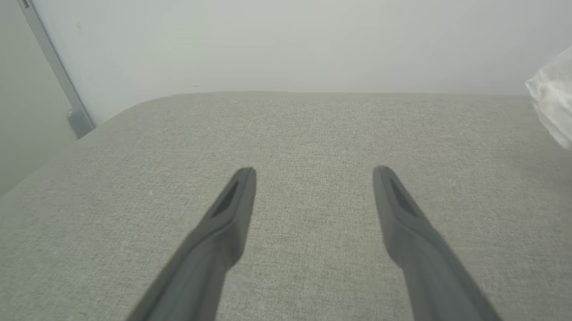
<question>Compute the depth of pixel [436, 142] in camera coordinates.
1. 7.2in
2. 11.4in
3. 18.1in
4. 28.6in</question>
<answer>2.</answer>
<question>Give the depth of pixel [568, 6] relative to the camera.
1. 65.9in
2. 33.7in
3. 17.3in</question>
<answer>3.</answer>
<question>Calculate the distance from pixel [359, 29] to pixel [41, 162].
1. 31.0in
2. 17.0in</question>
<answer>1.</answer>
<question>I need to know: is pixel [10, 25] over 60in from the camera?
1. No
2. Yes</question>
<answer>1.</answer>
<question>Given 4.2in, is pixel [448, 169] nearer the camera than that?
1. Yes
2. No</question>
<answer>2.</answer>
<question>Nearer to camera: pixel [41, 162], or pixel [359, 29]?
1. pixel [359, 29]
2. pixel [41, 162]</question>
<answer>1.</answer>
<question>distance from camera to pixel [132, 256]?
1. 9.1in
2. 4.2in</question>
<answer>1.</answer>
